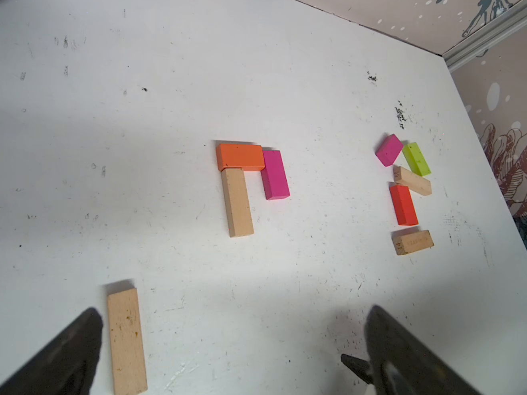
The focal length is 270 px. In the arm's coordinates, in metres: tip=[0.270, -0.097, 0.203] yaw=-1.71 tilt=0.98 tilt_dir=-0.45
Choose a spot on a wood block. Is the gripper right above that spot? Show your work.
Wood block: pixel (128, 362)
Going straight down, the gripper lands at: (147, 309)
Gap right in the picture ≈ -0.012 m
Gap up in the picture ≈ -0.037 m
Picture right, in the arm's axes = (cos(yaw), sin(yaw)) = (cos(-1.71), sin(-1.71)) = (-0.139, -0.990)
Picture up, in the arm's axes = (-sin(yaw), cos(yaw)) = (0.990, -0.139)
Move = gap right * picture right + gap up * picture up = -0.012 * (-0.139, -0.990) + (-0.037) * (0.990, -0.139) = (-0.035, 0.017) m
Target = tip + move = (0.270, -0.097) + (-0.035, 0.017) = (0.235, -0.080) m
Length of the move = sqrt((-0.035)^2 + 0.017^2) = 0.039 m
Lined up (within 0.02 m)? 0.039 >= 0.02, so no
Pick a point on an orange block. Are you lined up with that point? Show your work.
Orange block: pixel (237, 155)
Going straight down, the gripper lands at: (147, 309)
Gap right in the picture ≈ 0.086 m
Gap up in the picture ≈ 0.159 m
Picture right, in the arm's axes = (cos(yaw), sin(yaw)) = (cos(-1.71), sin(-1.71)) = (-0.139, -0.990)
Picture up, in the arm's axes = (-sin(yaw), cos(yaw)) = (0.990, -0.139)
Move = gap right * picture right + gap up * picture up = 0.086 * (-0.139, -0.990) + 0.159 * (0.990, -0.139) = (0.145, -0.107) m
Target = tip + move = (0.270, -0.097) + (0.145, -0.107) = (0.415, -0.204) m
Length of the move = sqrt(0.145^2 + (-0.107)^2) = 0.180 m
Lined up (within 0.02 m)? 0.180 >= 0.02, so no
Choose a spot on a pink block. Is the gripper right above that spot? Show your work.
Pink block: pixel (274, 177)
Going straight down, the gripper lands at: (147, 309)
Gap right in the picture ≈ 0.139 m
Gap up in the picture ≈ 0.142 m
Picture right, in the arm's axes = (cos(yaw), sin(yaw)) = (cos(-1.71), sin(-1.71)) = (-0.139, -0.990)
Picture up, in the arm's axes = (-sin(yaw), cos(yaw)) = (0.990, -0.139)
Move = gap right * picture right + gap up * picture up = 0.139 * (-0.139, -0.990) + 0.142 * (0.990, -0.139) = (0.121, -0.157) m
Target = tip + move = (0.270, -0.097) + (0.121, -0.157) = (0.391, -0.254) m
Length of the move = sqrt(0.121^2 + (-0.157)^2) = 0.198 m
Lined up (within 0.02 m)? 0.198 >= 0.02, so no
